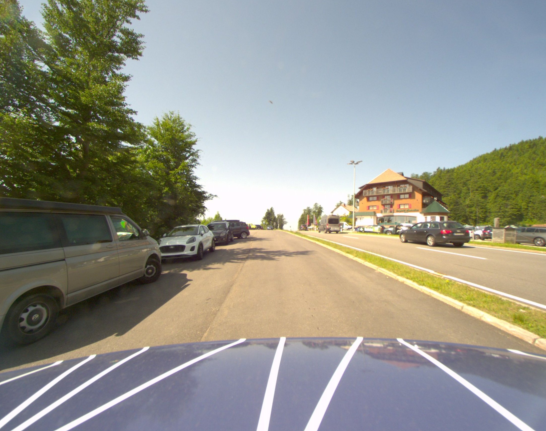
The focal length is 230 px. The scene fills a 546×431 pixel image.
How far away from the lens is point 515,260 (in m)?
7.99

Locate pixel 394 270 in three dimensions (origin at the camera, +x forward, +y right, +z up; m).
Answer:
(6.40, 3.55, -1.62)

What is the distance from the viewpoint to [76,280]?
3.97 m

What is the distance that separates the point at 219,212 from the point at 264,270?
5615cm

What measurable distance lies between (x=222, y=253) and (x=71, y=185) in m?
6.64

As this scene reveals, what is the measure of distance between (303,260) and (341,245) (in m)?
6.47

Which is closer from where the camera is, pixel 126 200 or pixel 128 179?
pixel 128 179

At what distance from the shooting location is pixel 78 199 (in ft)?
28.2

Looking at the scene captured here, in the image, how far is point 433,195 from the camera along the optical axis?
6866 cm

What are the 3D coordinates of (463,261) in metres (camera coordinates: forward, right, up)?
(8.09, 7.13, -1.71)

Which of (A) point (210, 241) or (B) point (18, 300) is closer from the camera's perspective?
(B) point (18, 300)

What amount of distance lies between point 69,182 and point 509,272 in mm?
13923

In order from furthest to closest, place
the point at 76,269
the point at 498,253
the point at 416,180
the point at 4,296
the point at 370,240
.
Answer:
the point at 416,180, the point at 370,240, the point at 498,253, the point at 76,269, the point at 4,296

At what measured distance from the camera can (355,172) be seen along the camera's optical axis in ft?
111

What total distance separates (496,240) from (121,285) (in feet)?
56.9

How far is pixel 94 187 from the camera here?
803cm

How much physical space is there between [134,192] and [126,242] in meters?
4.99

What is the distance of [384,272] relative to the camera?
250 inches

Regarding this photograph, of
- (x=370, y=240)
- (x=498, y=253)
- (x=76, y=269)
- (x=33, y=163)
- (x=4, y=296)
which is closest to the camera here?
(x=4, y=296)

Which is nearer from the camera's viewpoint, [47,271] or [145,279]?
[47,271]

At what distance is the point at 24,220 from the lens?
335cm

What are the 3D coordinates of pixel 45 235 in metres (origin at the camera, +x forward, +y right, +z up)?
(3.62, -3.44, -0.32)

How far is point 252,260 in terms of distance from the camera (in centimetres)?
955
